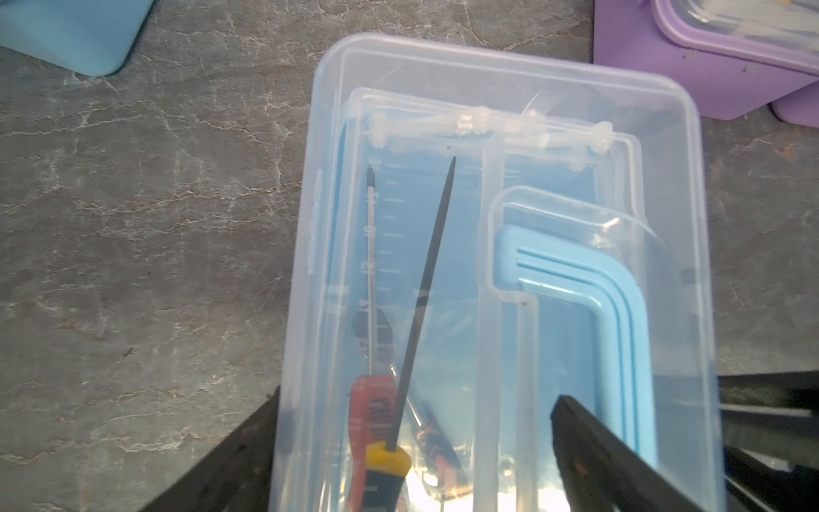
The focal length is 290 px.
Work out how far the lid at (746, 29) is from the camera's viewpoint. Measure in centimetres. Tell me briefly.
Answer:
The lid at (746, 29) sits about 17.2cm away.
How far is the lid at (746, 29) displaced sideways from the gripper fingers? Measure in centimetres. Tell me briefly.
Answer:
Best guess: 20.2cm right.
The lid at (746, 29): does the gripper go up or down in its camera picture to point straight at it? Tell me briefly.
Answer:
It's up.
